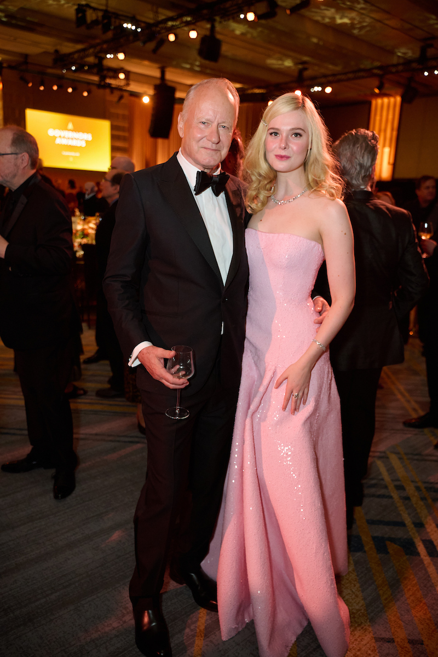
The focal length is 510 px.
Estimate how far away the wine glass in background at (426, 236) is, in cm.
305.0
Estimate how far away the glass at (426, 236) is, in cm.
305.0
